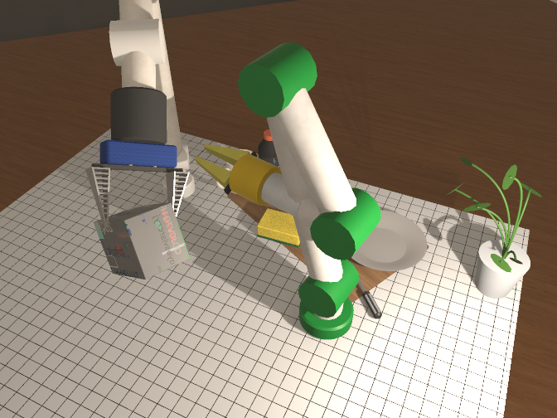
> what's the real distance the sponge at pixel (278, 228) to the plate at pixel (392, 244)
Looks like 0.254 m.
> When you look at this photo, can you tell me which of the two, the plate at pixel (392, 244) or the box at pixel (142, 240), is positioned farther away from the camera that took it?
The plate, I'd say.
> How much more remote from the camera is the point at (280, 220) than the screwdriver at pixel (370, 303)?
My estimate is 0.150 m.
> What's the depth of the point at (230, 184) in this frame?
Estimated at 0.851 m.
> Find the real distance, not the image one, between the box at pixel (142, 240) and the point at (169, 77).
~0.509 m
